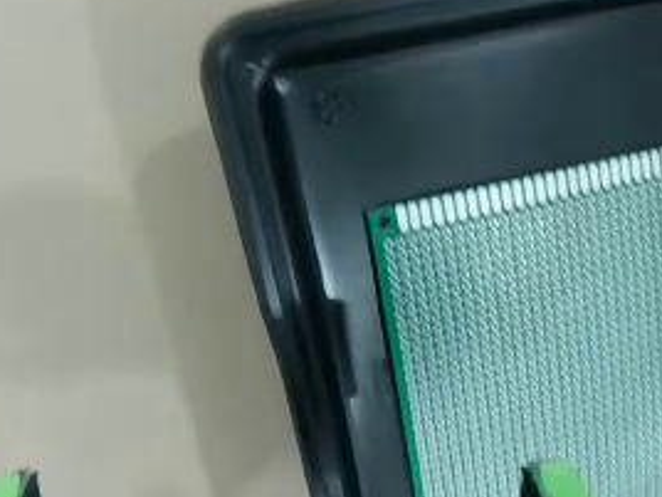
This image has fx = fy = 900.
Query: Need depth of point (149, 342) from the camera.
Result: Roughly 185 mm from the viewpoint.
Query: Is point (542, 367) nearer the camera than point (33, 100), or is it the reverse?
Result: Point (33, 100) is nearer.
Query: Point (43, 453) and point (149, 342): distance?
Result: approx 37 mm
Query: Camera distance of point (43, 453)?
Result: I'd estimate 189 mm.
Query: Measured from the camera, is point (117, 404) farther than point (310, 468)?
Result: Yes
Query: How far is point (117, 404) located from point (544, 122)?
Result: Best guess: 109 mm.
